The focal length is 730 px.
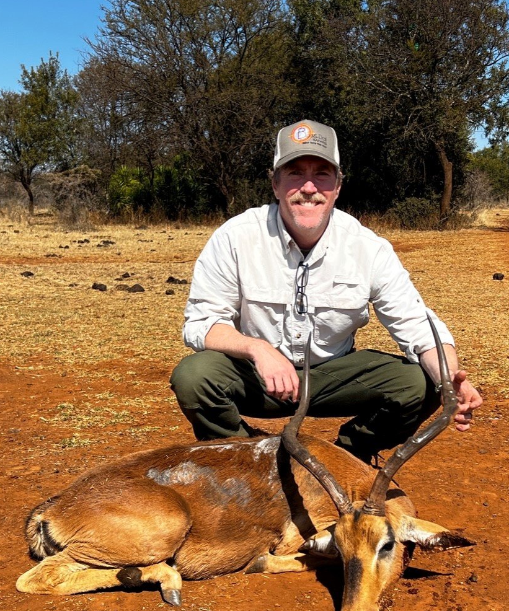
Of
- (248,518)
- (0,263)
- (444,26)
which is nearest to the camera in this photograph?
(248,518)

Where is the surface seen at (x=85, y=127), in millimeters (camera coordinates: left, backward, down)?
(8567, -37466, -9049)

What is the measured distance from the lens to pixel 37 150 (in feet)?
112

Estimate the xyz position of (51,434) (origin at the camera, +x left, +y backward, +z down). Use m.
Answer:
(1.69, -6.06, 1.07)

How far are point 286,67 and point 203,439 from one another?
2696cm

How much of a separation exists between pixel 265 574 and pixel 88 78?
3193cm

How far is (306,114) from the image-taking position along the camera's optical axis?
29.5 metres

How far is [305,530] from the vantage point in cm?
422

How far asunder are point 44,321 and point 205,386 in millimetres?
6381

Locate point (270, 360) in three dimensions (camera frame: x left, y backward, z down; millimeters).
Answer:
(-93, -4180, 318)

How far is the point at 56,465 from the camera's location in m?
5.40

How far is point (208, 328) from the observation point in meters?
4.59

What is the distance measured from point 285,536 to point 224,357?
1172 millimetres

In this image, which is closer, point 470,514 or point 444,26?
point 470,514

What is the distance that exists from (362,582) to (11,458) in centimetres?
317

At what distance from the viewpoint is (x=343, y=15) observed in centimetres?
2788

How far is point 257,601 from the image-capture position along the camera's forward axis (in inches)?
146

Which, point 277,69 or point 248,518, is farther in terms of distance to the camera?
point 277,69

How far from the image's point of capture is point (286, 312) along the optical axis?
15.3ft

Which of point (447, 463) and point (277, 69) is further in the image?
point (277, 69)

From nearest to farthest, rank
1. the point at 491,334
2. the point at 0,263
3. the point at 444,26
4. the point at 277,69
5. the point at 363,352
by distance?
1. the point at 363,352
2. the point at 491,334
3. the point at 0,263
4. the point at 444,26
5. the point at 277,69

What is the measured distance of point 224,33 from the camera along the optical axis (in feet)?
96.0

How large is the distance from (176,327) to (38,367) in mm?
2375
